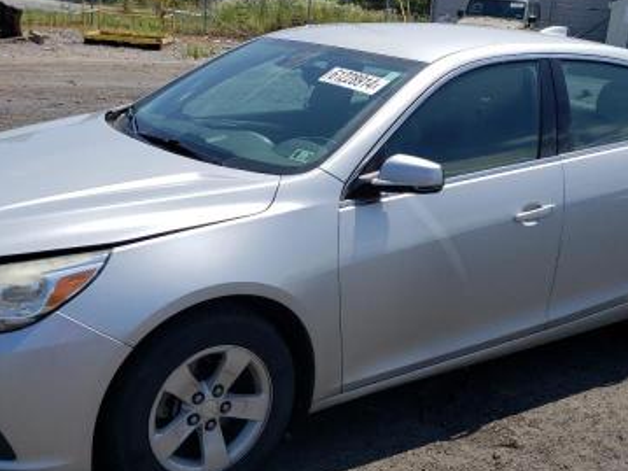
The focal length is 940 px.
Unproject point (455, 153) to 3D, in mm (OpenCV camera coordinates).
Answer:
(566, -328, 3763)

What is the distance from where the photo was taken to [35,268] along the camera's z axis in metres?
2.82

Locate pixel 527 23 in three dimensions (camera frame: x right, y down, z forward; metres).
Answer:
(5.67, -5.61, 25.05)

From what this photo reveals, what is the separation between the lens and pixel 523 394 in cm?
432

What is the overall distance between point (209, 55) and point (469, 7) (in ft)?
33.9

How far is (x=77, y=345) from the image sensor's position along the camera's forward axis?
109 inches

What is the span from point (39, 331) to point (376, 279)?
4.04 ft

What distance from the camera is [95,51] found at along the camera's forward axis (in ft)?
61.2

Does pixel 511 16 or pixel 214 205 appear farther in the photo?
pixel 511 16

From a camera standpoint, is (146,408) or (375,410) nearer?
(146,408)

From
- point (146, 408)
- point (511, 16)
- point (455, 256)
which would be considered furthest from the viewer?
point (511, 16)

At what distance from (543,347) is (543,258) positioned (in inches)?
43.8

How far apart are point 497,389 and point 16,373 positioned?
2.38m

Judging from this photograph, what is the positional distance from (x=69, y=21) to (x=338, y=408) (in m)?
21.0

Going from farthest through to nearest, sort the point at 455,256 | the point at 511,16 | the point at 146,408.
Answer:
the point at 511,16, the point at 455,256, the point at 146,408

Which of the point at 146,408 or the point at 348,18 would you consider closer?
the point at 146,408

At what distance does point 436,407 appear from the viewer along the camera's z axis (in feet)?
13.6

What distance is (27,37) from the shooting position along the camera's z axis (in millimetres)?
18979

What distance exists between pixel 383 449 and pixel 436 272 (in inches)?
29.4

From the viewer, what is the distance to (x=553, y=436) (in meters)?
3.93

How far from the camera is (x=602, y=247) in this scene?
4.20 meters

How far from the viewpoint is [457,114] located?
3.82m

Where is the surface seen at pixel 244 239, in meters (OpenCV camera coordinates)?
(-0.23, 0.01, 3.10)
